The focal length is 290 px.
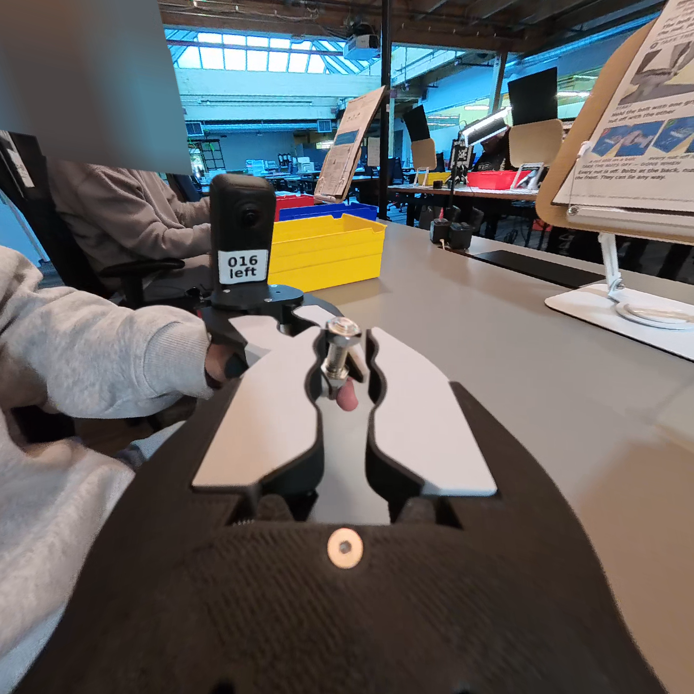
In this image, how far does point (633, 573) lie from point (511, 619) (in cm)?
20.6

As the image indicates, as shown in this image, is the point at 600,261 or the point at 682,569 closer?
the point at 682,569

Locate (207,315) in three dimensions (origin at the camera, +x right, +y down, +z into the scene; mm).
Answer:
(-96, -22, 201)

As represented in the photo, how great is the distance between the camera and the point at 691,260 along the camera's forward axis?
184.4 cm

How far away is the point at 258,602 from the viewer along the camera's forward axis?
44 millimetres

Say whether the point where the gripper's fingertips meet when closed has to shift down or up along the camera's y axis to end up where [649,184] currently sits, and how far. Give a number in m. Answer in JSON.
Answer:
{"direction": "up", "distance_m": 0.173}

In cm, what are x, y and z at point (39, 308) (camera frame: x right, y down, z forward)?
(-30.4, -3.8, 28.9)

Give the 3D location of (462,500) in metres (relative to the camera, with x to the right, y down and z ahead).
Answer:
(0.025, 0.033, 0.063)

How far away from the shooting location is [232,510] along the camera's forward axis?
5.9cm

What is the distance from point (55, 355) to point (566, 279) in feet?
2.499

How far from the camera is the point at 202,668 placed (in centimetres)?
3.8

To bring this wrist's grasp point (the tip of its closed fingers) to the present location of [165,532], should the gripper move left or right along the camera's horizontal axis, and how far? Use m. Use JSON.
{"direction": "left", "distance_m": 0.034}

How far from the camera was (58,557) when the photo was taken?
7.13 inches

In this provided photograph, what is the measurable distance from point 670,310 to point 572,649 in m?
0.562

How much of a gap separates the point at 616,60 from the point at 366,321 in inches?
17.97

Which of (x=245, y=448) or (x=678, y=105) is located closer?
(x=245, y=448)

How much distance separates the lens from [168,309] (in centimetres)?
31.2

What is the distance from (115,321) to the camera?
300mm

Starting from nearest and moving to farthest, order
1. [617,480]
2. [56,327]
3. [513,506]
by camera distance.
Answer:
[513,506] → [617,480] → [56,327]

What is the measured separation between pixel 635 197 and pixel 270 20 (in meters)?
6.786

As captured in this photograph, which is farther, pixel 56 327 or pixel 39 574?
pixel 56 327

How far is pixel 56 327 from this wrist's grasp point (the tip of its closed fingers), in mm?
315

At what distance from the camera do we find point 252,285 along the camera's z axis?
255mm

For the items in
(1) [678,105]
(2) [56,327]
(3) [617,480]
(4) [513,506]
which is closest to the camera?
(4) [513,506]

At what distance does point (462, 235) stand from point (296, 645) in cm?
84.0

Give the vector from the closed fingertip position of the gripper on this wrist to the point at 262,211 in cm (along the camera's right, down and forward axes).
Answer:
(-6.3, -9.4, 7.1)

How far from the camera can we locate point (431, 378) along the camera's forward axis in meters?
0.097
